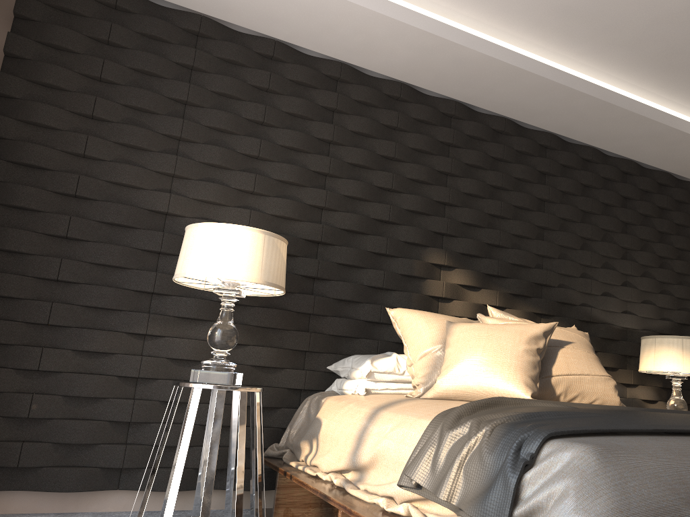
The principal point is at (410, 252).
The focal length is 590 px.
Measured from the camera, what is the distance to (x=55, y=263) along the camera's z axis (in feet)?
8.70

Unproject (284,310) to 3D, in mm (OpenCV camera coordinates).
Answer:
(-662, 305, 3107)

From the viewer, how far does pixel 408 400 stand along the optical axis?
2453 mm

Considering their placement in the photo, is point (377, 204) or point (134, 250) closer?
point (134, 250)

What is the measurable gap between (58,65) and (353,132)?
4.95 feet

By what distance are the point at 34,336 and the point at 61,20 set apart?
1.51m

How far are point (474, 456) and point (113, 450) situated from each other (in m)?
1.86

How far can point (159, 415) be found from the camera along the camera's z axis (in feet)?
9.10

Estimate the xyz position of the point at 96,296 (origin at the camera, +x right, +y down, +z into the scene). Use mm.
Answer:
(-1431, 201, 2706)

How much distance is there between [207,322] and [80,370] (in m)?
0.58

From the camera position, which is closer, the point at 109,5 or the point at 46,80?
the point at 46,80

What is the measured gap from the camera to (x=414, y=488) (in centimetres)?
176

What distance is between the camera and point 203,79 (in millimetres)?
3130

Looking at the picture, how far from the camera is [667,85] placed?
383 centimetres

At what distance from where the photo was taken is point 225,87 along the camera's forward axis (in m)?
3.14

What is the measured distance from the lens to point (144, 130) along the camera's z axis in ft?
9.58

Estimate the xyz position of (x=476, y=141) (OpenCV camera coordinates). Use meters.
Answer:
(0.44, -0.74, 3.93)

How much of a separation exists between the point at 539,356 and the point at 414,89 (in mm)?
1984

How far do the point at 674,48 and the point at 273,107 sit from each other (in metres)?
2.32

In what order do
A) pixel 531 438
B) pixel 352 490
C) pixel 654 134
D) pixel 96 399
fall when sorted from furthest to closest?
1. pixel 654 134
2. pixel 96 399
3. pixel 352 490
4. pixel 531 438

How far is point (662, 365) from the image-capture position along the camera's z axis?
3740 mm

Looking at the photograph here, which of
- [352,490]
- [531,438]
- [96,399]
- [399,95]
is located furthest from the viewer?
[399,95]

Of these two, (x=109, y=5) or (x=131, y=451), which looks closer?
(x=131, y=451)
